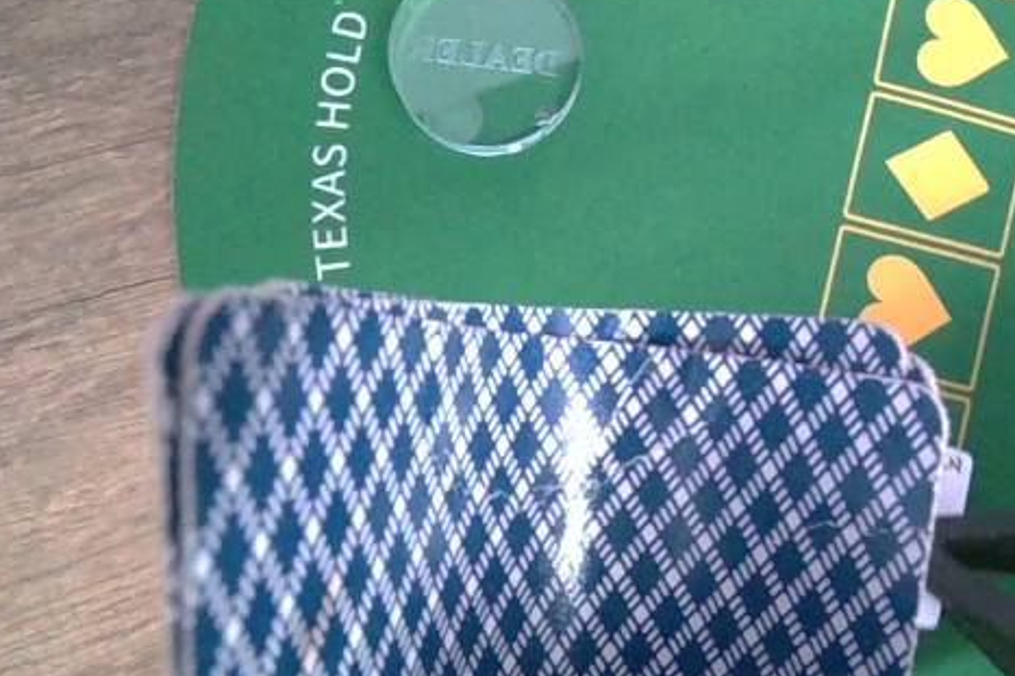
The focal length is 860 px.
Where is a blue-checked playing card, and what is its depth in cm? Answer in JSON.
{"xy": [544, 592], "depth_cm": 6.3}
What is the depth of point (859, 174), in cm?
27.9
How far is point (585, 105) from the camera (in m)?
0.274
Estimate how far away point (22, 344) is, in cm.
26.4
